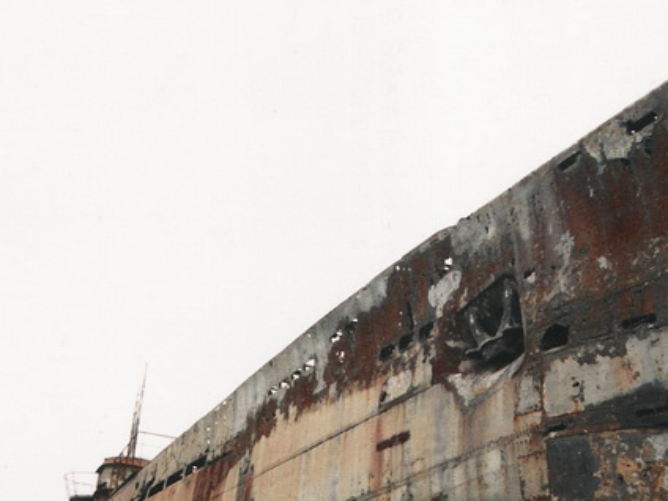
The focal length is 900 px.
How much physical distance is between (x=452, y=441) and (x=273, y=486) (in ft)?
10.1

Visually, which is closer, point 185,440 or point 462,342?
point 462,342

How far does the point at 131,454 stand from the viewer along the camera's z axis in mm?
24140

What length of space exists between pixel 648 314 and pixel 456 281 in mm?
2102

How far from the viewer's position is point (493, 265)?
7769 mm

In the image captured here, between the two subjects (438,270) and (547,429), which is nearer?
(547,429)

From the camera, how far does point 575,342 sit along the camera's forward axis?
6695 millimetres

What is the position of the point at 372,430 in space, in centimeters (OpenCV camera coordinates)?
(37, 171, 843)

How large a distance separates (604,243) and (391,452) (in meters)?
2.73

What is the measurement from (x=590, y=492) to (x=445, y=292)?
262 centimetres

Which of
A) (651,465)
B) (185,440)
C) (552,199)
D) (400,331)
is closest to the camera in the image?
(651,465)

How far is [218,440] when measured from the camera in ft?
39.2

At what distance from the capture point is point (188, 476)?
1256 centimetres

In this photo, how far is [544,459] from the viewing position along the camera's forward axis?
6.41m

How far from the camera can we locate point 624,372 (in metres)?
6.28

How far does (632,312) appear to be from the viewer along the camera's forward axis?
648 cm

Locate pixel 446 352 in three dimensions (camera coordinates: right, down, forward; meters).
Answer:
(1.00, 0.90, 7.90)

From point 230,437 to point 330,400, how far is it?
263 cm

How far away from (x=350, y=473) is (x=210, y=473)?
382 cm

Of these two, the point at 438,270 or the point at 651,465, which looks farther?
the point at 438,270

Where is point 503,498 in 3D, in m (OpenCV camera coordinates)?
(1.28, 1.88, 6.60)

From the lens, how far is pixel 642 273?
6.54 m

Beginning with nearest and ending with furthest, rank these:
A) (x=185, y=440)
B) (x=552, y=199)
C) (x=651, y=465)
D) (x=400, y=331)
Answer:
(x=651, y=465) → (x=552, y=199) → (x=400, y=331) → (x=185, y=440)
